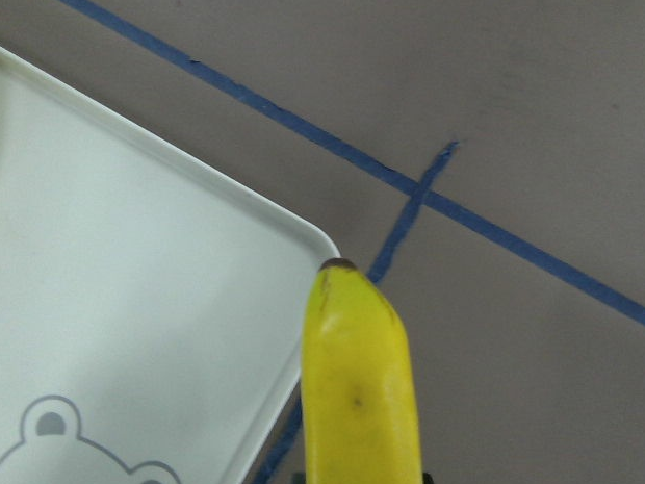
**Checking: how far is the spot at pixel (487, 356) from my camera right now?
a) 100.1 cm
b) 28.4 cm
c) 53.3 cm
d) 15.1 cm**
b)

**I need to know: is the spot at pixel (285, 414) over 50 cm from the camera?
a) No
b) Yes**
a)

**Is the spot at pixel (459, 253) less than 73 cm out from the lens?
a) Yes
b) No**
a)

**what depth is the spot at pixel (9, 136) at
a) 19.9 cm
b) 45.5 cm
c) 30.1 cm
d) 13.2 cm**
c)

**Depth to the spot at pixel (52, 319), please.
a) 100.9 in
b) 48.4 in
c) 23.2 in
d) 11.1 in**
d)

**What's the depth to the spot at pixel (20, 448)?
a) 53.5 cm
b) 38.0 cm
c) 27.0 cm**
c)

